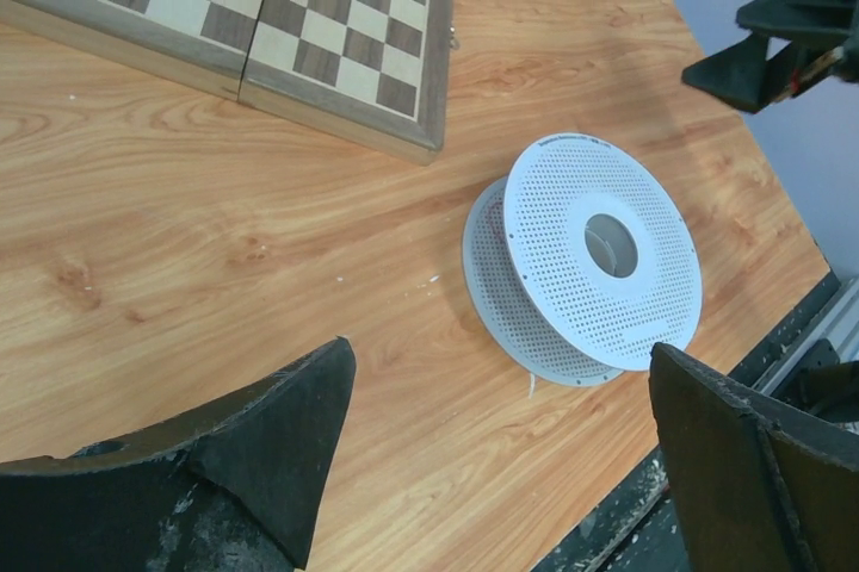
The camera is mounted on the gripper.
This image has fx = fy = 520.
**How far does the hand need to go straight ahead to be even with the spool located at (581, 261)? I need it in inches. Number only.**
6.9

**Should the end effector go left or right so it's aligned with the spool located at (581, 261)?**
right

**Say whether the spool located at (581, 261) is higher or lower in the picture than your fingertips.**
higher

